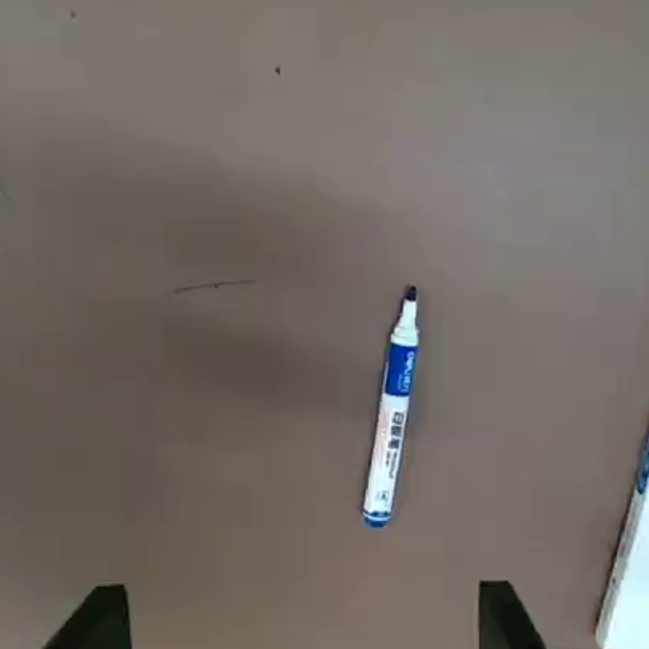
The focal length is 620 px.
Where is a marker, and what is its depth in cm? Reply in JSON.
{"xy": [393, 415], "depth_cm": 33.5}
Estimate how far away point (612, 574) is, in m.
0.361
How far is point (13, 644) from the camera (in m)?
0.402
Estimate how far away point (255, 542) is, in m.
0.372
